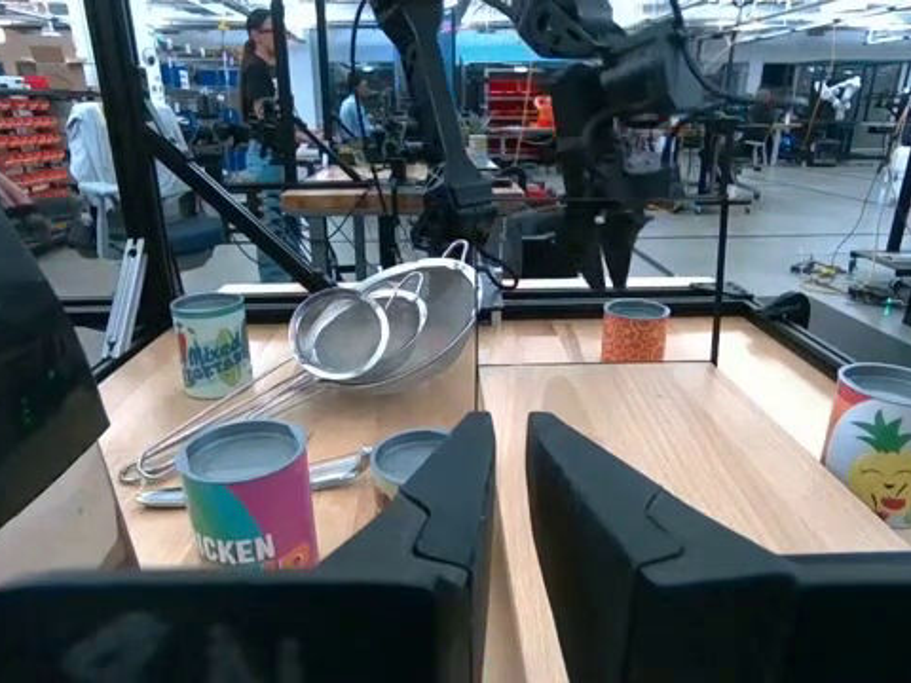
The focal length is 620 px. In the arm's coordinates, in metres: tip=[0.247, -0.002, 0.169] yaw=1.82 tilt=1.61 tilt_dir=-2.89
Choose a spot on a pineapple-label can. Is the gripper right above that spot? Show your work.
Pineapple-label can: at (892, 405)
Going straight down, the gripper lands: below the picture
Gap right in the picture ≈ 0.247 m
Gap up in the picture ≈ 0.235 m
Picture right, in the arm's axes = (cos(yaw), sin(yaw)) = (cos(1.82), sin(1.82)) = (-0.247, 0.969)
Picture up, in the arm's axes = (-sin(yaw), cos(yaw)) = (-0.969, -0.247)
Move = gap right · picture right + gap up · picture up = 0.247 · (-0.247, 0.969) + 0.235 · (-0.969, -0.247) = (-0.289, 0.181) m
Goal = tip + move = (0.247, -0.002) + (-0.289, 0.181) = (-0.042, 0.179) m
Length of the move = √((-0.289)² + 0.181²) = 0.341 m
Lined up (within 0.02 m)? 0.341 ≥ 0.02, so no
